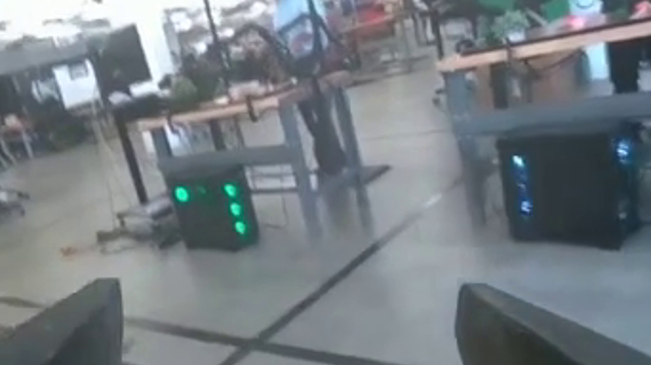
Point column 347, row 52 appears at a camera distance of 13.2 ft.
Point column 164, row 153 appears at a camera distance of 13.1 ft.
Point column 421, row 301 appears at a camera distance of 9.0 ft.
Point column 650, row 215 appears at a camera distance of 10.0 ft.
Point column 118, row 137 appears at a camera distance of 13.9 ft.
